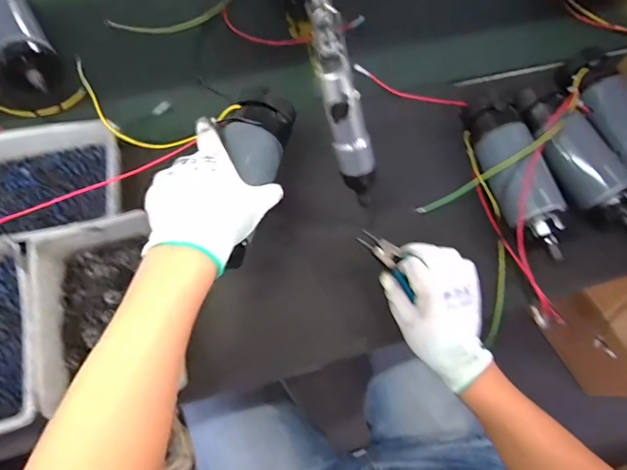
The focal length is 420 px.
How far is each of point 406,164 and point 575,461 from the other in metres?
0.473

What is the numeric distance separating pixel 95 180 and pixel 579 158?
634mm

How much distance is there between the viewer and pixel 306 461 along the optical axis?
0.599 m

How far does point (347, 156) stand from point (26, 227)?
1.354ft

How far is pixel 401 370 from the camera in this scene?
624 millimetres

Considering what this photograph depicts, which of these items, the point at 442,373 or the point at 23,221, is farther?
the point at 23,221

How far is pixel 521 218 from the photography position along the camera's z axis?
479mm

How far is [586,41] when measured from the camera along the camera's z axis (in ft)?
2.189

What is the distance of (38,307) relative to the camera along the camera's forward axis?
19.49 inches

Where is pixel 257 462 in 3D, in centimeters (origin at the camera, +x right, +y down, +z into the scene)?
(-7.0, 31.1, 59.0)

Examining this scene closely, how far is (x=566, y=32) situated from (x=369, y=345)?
669 mm

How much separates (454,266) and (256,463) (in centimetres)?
38.4

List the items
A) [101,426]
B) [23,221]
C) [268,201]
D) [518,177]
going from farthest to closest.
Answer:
1. [23,221]
2. [518,177]
3. [268,201]
4. [101,426]

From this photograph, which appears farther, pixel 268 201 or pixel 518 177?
pixel 518 177

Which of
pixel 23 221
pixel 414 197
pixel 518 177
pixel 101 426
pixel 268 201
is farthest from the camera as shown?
pixel 414 197

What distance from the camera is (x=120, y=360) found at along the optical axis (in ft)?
0.992

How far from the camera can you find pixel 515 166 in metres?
0.501

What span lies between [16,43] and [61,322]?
0.402 meters

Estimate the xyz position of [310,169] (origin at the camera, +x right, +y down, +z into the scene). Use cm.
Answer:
(0.1, -8.8, 55.7)

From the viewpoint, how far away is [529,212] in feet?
1.574

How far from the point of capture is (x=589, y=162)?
19.46 inches

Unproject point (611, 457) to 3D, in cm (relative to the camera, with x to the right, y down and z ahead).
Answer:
(86.4, 64.1, 110.8)

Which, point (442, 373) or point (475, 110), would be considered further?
point (475, 110)
